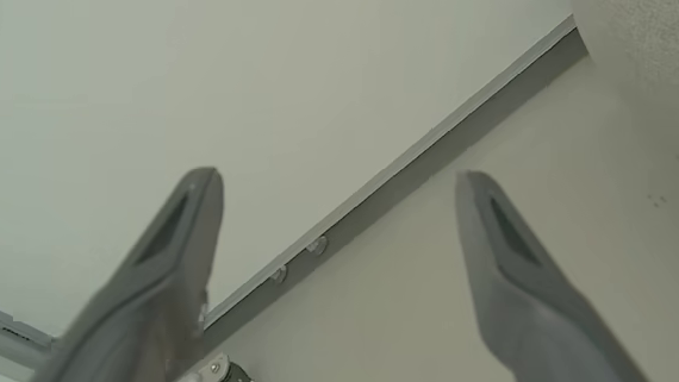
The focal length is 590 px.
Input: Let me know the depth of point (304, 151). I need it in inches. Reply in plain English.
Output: Along the camera's viewing axis, point (304, 151) is 32.1 in out.
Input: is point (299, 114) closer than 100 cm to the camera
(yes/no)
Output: Yes.
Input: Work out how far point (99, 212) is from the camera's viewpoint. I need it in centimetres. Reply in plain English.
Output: From the lens, point (99, 212) is about 83.0 cm away.
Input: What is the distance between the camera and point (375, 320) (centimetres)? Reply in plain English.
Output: From the lens, point (375, 320) is about 81.1 cm away.
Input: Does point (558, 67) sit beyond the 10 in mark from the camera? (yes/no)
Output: Yes.
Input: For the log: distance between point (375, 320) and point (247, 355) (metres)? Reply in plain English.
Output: From point (375, 320) to point (247, 355) it is 0.274 m.
